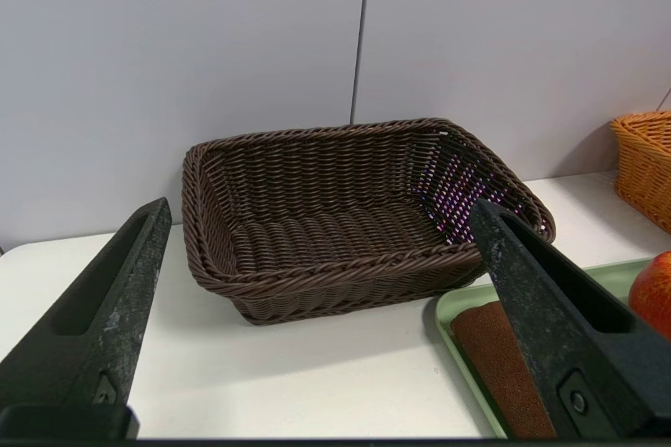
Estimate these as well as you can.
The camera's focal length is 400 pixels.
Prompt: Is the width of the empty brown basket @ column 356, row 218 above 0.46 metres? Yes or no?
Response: no

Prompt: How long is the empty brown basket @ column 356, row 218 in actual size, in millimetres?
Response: Maybe 298 millimetres.

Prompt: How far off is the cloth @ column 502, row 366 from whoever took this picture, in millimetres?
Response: Around 290 millimetres.

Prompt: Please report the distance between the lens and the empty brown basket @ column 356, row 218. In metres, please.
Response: That's 0.466 metres.

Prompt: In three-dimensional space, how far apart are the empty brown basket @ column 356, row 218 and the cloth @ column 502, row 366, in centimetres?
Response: That's roughly 22.1 centimetres.

